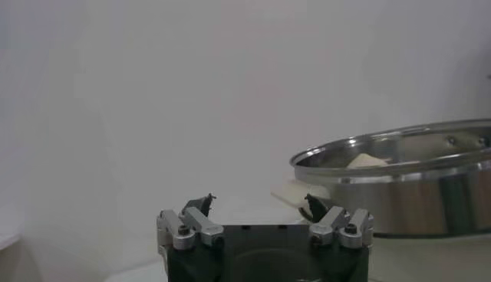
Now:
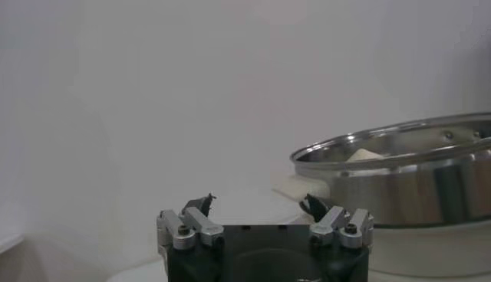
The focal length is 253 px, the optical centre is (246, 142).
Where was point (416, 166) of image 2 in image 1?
[420, 174]
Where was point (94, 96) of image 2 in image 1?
[93, 95]
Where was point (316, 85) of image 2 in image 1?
[317, 87]
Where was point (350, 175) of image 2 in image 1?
[352, 181]
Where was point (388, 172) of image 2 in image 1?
[391, 179]
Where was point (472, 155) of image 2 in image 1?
[479, 164]
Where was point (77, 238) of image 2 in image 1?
[73, 238]
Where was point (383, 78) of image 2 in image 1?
[385, 81]
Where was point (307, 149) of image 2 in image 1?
[307, 153]
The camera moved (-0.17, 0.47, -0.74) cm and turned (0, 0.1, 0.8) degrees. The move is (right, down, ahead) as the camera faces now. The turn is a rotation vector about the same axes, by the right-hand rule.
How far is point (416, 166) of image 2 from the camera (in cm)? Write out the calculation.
In image 1: (420, 174)
Lens distortion: small
Without the rotation = (420, 174) rotated by (0, -0.1, -0.8) degrees = (420, 172)
Shift in y = 172 − 166 = 6 px, too small to triangulate
Estimated depth ≈ 23.8 cm
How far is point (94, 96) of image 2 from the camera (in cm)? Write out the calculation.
In image 1: (93, 95)
Lens distortion: small
Without the rotation = (93, 95) rotated by (0, -0.1, -0.8) degrees = (92, 97)
Shift in x = 92 − 94 = -2 px, too small to triangulate
Estimated depth ≈ 61.2 cm
